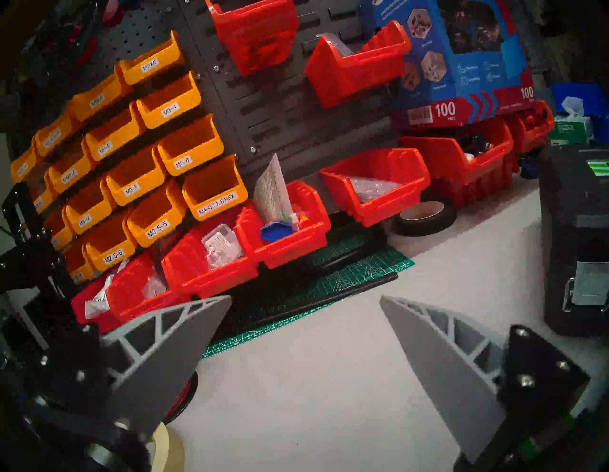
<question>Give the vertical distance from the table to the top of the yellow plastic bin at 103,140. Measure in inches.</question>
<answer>14.7 in.</answer>
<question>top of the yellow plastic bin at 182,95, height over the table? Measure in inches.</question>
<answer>15.0 in.</answer>
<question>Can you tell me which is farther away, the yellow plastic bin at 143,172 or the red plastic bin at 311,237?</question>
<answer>The yellow plastic bin.</answer>
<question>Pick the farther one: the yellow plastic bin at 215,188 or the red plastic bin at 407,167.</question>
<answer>The yellow plastic bin.</answer>
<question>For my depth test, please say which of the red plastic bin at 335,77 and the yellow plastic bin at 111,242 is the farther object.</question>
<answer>The yellow plastic bin.</answer>
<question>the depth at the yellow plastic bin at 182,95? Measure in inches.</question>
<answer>11.6 in.</answer>
